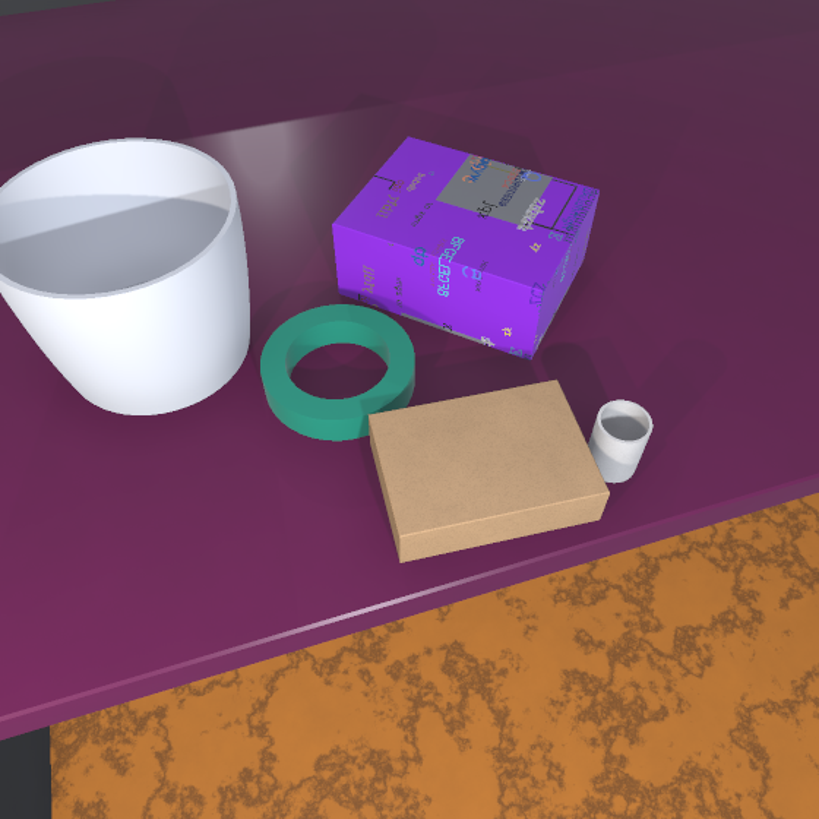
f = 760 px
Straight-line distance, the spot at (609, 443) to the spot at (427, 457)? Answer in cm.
11.6 cm
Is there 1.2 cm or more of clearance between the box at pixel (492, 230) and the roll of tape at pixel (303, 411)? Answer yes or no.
yes
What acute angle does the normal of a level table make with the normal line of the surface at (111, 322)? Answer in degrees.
88°
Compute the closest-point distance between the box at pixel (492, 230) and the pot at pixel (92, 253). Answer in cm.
6.8 cm
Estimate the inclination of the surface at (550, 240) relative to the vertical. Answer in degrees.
90°
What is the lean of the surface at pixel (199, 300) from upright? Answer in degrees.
3°
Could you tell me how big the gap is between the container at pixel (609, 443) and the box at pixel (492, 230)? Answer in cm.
8.5 cm
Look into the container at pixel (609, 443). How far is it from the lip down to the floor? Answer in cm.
4.2 cm
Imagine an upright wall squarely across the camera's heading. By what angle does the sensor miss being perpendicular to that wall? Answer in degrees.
38°
